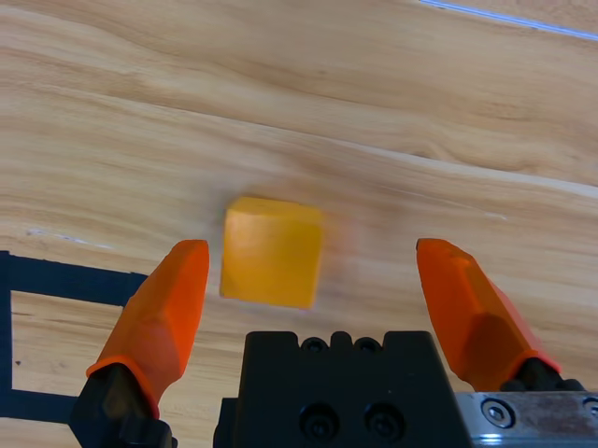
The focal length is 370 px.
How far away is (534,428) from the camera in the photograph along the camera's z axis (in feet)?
0.224

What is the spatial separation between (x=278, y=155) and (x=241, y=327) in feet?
0.312

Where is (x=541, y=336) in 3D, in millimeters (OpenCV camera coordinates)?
(138, 59, 205)

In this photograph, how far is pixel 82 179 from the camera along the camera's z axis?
18.0 cm

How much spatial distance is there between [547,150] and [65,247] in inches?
9.81

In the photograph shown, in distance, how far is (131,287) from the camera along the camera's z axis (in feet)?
0.640

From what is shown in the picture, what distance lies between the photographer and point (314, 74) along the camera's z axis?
16.9cm

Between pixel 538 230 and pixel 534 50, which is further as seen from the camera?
pixel 538 230

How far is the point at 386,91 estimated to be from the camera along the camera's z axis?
17.2 centimetres

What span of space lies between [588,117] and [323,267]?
14.8 cm

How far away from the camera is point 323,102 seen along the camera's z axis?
0.173 metres

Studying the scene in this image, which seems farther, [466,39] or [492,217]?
[492,217]

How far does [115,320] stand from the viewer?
199 mm

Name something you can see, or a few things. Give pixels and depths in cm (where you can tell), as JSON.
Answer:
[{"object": "yellow cube", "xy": [272, 253]}, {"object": "black tape square", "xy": [65, 281], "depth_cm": 19.4}]

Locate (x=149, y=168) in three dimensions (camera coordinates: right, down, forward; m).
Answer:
(-0.073, -0.031, 0.179)

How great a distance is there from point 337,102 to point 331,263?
3.17 inches

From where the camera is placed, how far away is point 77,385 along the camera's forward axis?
209 mm
